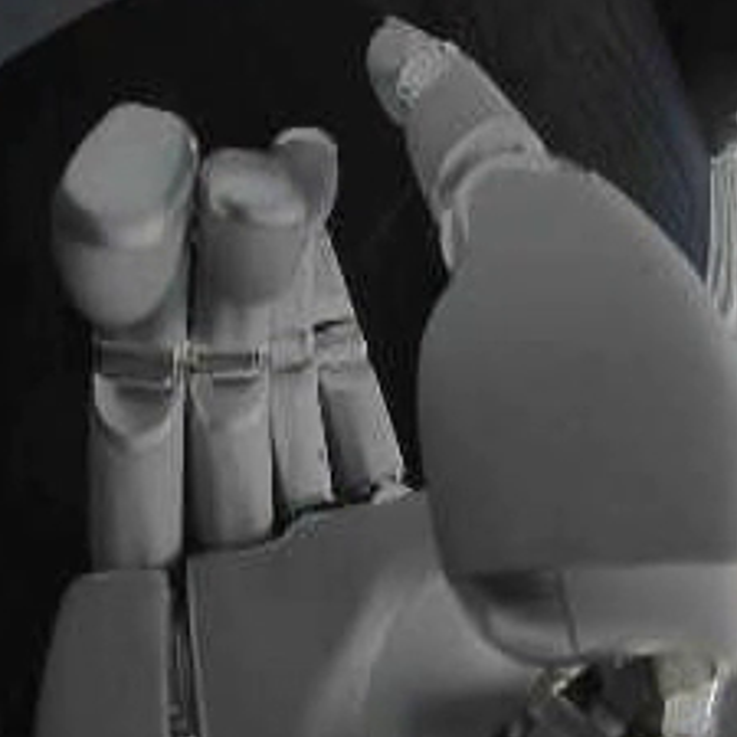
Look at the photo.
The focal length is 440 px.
Can you tell how far point (699, 47) is from the camera?
[1] 1.08 meters [2] 6.48 meters [3] 3.57 meters [4] 1.96 meters
=> 4
i need the depth for point (692, 11)
[1] 1.86 meters [2] 0.87 meters
=> 1
So how far is point (57, 18) from point (712, 21)?
[1] 1.39 meters [2] 2.12 meters [3] 4.92 meters [4] 3.23 meters
=> 4
How far into the scene is point (712, 14), counting from the camera?
[1] 0.87 meters [2] 1.80 meters [3] 0.42 meters
=> 2
